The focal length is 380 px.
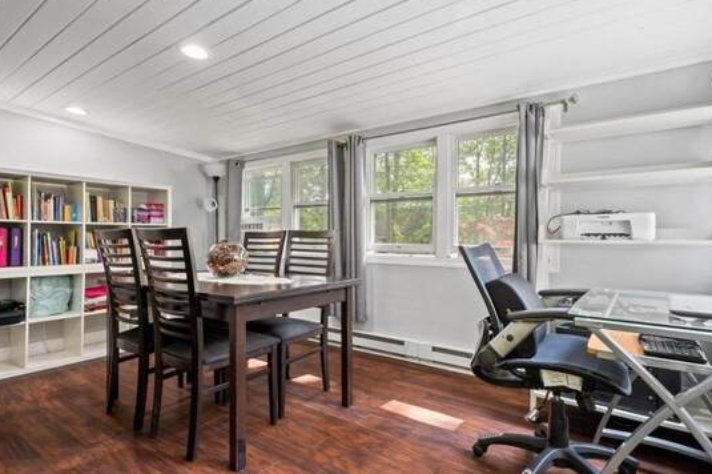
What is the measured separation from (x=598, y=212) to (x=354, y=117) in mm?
1995

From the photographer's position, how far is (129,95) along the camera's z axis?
2.82 metres

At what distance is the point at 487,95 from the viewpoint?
8.92 feet

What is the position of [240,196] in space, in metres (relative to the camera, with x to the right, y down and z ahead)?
(-1.34, -0.47, 4.53)

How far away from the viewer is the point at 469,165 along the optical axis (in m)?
3.07

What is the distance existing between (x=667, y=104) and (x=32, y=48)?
357 centimetres

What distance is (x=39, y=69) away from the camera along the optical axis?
7.98ft

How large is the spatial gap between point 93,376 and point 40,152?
1931mm

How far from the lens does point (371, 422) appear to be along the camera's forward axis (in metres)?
2.14

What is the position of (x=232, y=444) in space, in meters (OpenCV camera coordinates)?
(-0.55, 0.92, 1.72)

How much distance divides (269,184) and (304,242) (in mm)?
1827

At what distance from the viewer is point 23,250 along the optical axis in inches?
117

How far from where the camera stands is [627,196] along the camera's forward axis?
2299 mm

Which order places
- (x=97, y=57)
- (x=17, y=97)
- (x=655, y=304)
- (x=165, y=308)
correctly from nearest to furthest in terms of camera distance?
(x=655, y=304)
(x=165, y=308)
(x=97, y=57)
(x=17, y=97)

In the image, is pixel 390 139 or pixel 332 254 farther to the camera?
pixel 390 139

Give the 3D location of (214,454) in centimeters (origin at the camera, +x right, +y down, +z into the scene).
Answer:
(-67, 104, 184)

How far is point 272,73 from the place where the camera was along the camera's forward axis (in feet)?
8.01

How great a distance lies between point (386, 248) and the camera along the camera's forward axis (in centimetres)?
351

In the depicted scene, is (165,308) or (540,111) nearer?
(165,308)

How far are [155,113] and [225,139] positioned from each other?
0.84 meters

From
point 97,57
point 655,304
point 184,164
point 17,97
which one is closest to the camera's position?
point 655,304

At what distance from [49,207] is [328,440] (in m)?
2.86

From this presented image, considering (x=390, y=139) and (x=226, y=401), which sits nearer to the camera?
(x=226, y=401)
